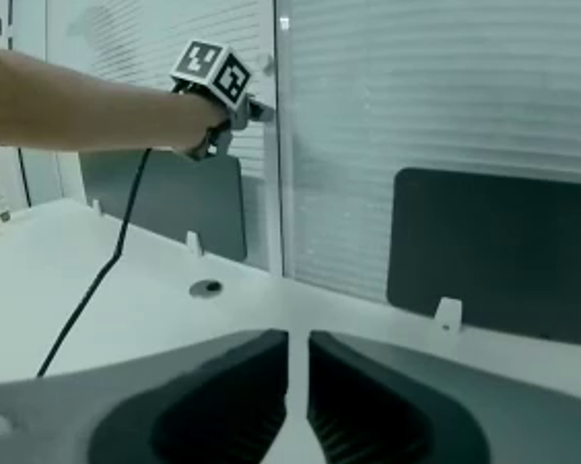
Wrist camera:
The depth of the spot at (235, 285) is 623 mm.
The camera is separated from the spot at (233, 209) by 638 mm.
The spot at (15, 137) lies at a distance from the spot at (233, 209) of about 435 mm.
